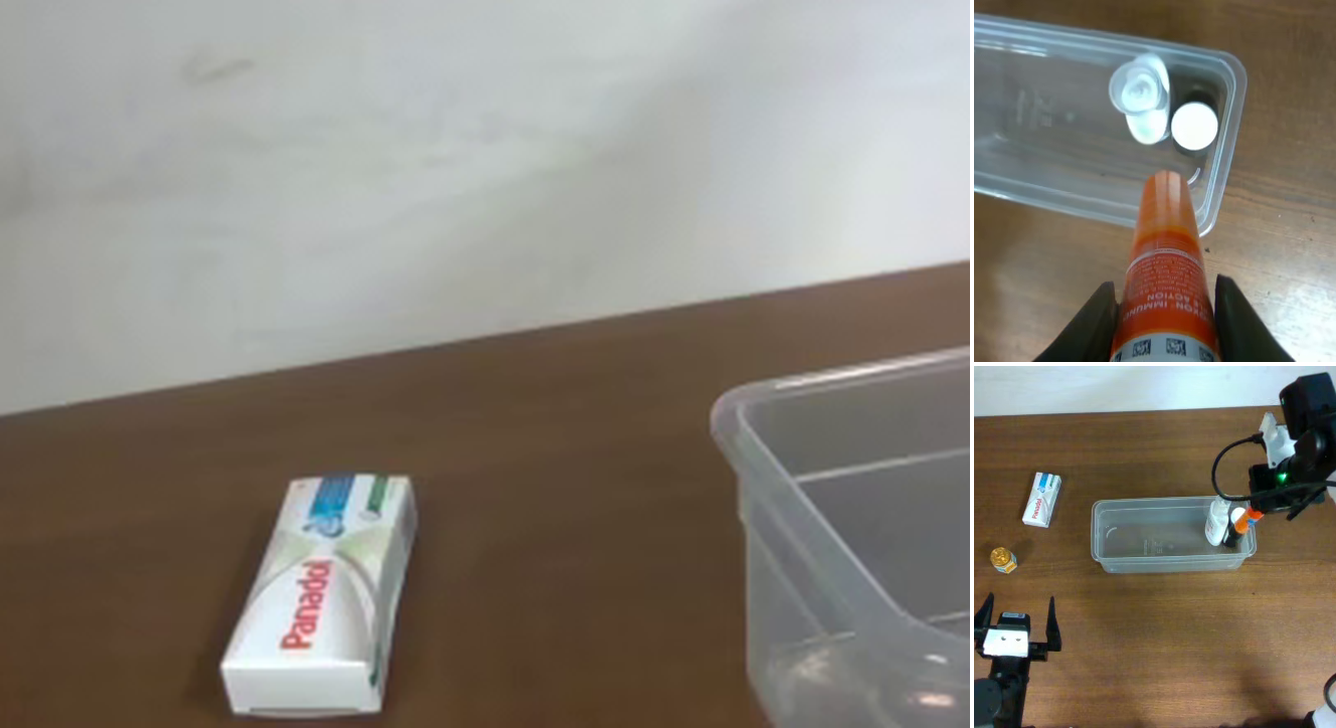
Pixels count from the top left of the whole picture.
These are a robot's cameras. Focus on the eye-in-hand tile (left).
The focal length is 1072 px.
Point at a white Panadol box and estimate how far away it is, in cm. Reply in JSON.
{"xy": [327, 591], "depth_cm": 37.8}
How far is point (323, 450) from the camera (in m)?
0.533
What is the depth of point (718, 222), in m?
0.604
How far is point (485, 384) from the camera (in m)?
0.572
